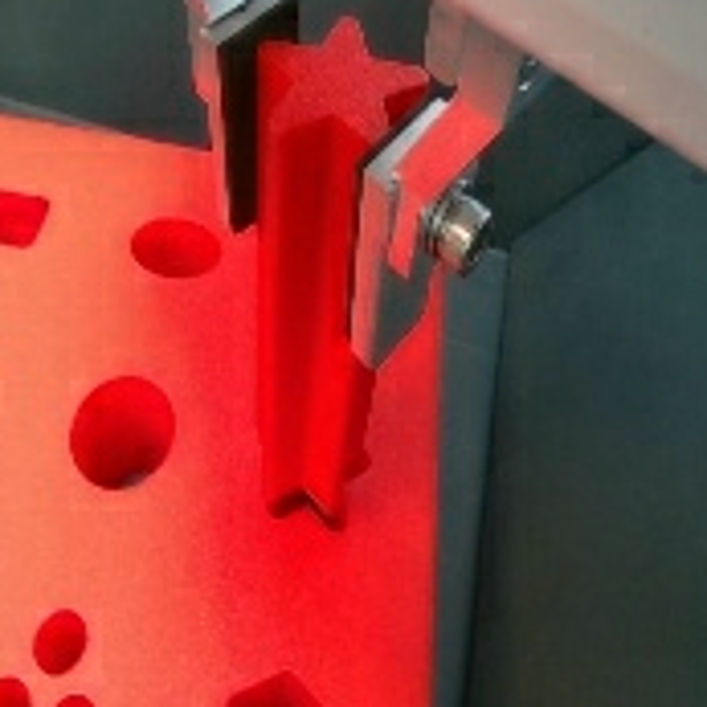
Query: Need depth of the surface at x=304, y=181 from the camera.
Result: 13.0 centimeters
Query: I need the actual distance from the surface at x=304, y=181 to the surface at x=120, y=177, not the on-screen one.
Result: 17.5 centimeters
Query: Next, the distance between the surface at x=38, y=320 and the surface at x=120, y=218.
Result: 5.0 centimeters
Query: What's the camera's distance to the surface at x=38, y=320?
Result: 23.1 centimeters
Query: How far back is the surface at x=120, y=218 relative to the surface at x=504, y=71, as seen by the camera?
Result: 16.1 centimeters
